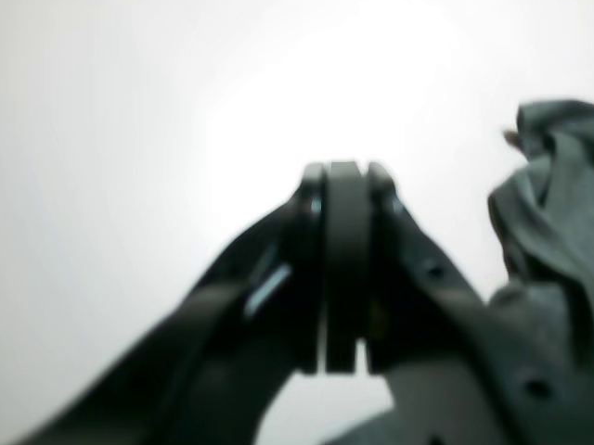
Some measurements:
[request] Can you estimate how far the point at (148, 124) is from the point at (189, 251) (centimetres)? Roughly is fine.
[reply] around 7 centimetres
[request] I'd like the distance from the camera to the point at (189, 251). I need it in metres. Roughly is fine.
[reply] around 0.24 metres
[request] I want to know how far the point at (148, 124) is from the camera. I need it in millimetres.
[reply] around 255 millimetres
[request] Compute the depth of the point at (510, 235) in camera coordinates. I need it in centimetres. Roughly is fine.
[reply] around 28 centimetres
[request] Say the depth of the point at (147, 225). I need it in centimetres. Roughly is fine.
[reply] around 24 centimetres
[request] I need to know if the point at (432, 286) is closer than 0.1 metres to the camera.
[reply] yes
